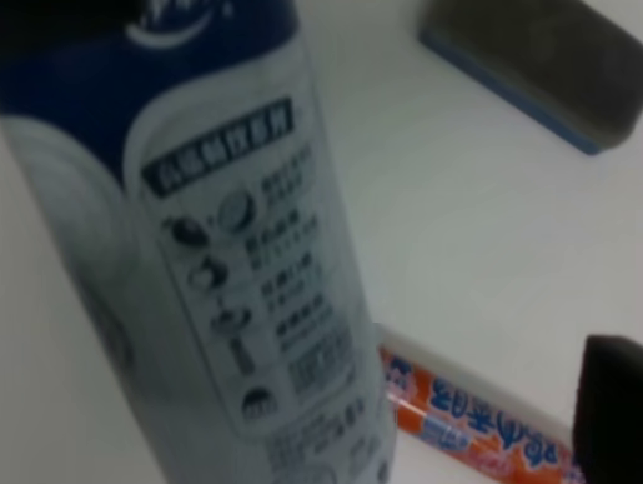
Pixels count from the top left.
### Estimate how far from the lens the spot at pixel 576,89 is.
roughly 36.8cm

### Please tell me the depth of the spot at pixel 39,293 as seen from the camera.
roughly 34.4cm

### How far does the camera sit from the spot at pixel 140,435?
roughly 34.1cm

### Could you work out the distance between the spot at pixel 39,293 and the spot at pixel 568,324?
roughly 24.7cm

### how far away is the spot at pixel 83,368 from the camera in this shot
roughly 34.1cm

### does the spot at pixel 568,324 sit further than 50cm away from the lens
no

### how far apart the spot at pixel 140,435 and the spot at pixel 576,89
roughly 25.8cm

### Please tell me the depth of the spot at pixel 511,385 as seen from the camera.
roughly 36.4cm

